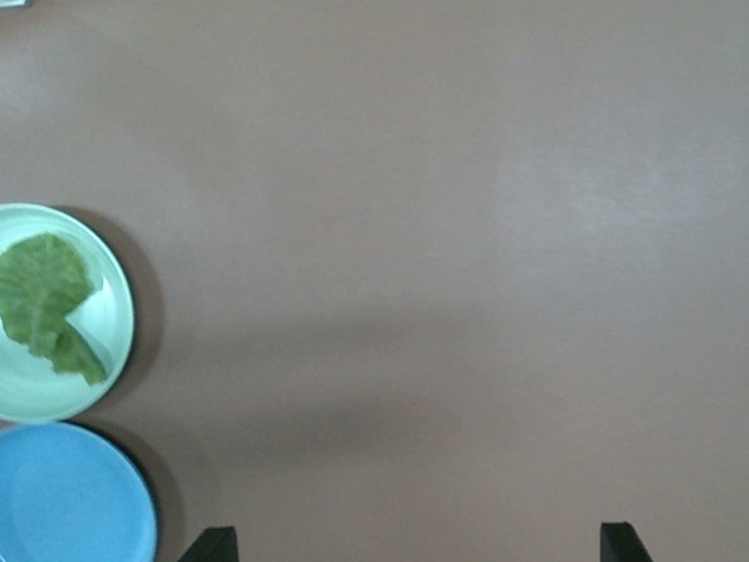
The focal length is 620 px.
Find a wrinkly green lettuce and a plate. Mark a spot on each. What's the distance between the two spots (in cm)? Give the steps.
Wrinkly green lettuce: pixel (37, 281), depth ~ 55.5 cm
Plate: pixel (11, 384), depth ~ 56.6 cm
Offset in the image plane ~ 10.1 cm
Depth offset = 56.6 - 55.5 = 1.1 cm
Distance = sqrt(offset in the image plane**2 + depth offset**2) = sqrt(10.1**2 + 1.1**2) = 10.2 cm
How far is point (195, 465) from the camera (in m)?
0.58
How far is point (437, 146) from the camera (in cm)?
55.0
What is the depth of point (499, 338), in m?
0.56
